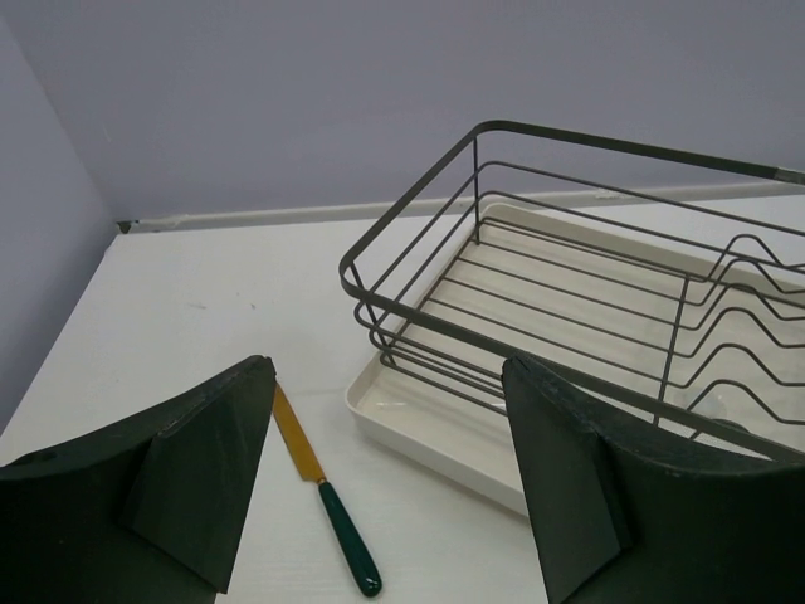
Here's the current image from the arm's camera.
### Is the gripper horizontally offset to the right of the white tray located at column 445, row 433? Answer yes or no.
no

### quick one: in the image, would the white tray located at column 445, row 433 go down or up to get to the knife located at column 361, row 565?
down

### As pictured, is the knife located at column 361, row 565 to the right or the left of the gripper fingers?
left

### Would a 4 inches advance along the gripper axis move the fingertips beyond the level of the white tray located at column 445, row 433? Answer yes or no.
yes

